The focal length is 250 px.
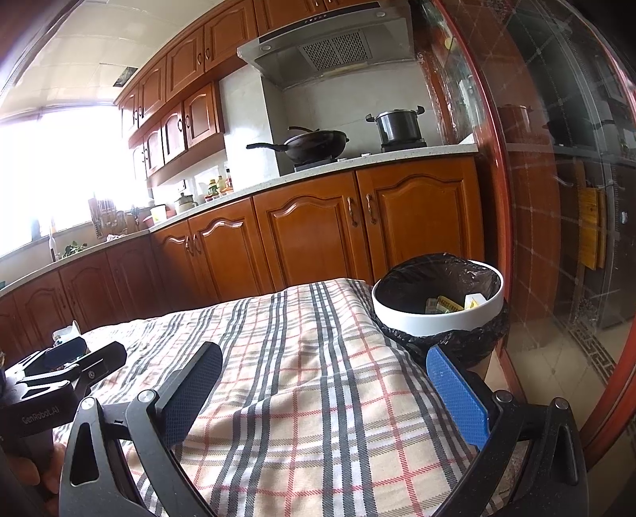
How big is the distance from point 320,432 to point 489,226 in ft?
2.921

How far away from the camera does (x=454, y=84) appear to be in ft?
2.397

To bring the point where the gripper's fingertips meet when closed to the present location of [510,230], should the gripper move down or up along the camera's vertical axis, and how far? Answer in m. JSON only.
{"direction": "up", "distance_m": 0.156}

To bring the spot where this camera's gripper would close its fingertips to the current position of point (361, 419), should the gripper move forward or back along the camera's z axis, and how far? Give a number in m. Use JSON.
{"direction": "forward", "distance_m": 0.028}

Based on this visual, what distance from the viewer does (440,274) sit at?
1.265 ft

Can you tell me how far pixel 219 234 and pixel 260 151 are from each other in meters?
0.496

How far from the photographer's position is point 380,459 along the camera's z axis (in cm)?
12.0

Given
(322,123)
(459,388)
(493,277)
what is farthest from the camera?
(322,123)

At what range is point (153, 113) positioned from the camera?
1.128 metres

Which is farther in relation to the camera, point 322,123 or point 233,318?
point 322,123

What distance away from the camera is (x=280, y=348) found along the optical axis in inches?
11.11

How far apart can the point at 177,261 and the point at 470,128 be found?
161.5cm

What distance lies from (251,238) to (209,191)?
834 mm

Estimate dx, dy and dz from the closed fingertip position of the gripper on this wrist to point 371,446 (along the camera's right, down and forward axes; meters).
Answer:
(0.032, 0.081, 0.002)

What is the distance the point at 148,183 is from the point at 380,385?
2.311 meters

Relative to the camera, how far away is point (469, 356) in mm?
229

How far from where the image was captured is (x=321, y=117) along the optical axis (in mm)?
1226

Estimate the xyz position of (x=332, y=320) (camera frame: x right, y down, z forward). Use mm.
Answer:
(13, 66, 329)

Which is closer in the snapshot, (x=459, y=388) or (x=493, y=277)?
(x=459, y=388)

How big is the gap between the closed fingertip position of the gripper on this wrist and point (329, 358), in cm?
13.0

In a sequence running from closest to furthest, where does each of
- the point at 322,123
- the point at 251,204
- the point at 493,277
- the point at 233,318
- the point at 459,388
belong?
the point at 459,388, the point at 493,277, the point at 233,318, the point at 251,204, the point at 322,123

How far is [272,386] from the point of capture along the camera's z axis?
21.8cm

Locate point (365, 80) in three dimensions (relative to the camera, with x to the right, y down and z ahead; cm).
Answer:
(24.6, -109.6, 107.0)

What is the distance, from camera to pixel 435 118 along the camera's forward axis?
3.417 feet

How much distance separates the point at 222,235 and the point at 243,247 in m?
0.127

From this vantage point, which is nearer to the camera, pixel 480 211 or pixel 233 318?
pixel 233 318

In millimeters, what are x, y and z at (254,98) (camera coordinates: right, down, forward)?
(-378, -956, 1067)
